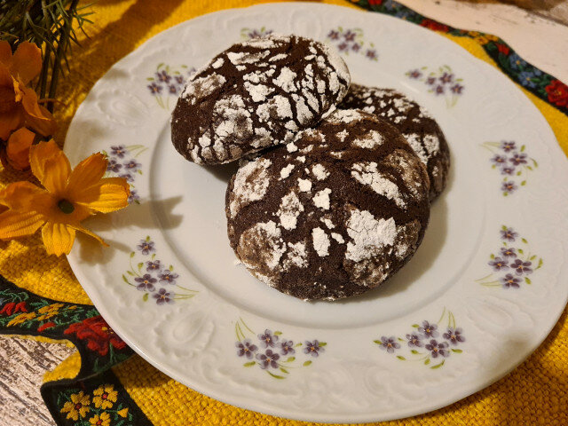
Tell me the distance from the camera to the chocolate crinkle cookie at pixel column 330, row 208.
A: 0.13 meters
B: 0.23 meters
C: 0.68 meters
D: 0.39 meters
B
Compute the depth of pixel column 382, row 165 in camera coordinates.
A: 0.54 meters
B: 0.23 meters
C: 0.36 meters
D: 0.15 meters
B
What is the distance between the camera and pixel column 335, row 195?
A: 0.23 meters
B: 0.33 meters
A
